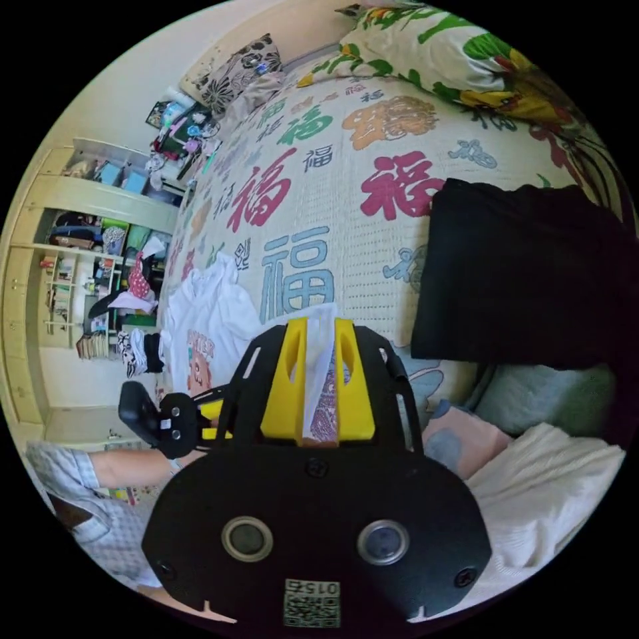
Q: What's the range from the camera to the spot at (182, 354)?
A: 550 mm
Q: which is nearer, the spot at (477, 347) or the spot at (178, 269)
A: the spot at (477, 347)
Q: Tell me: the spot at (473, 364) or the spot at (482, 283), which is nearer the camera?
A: the spot at (482, 283)
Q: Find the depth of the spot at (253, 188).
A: 361 mm
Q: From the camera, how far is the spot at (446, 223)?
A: 147 mm
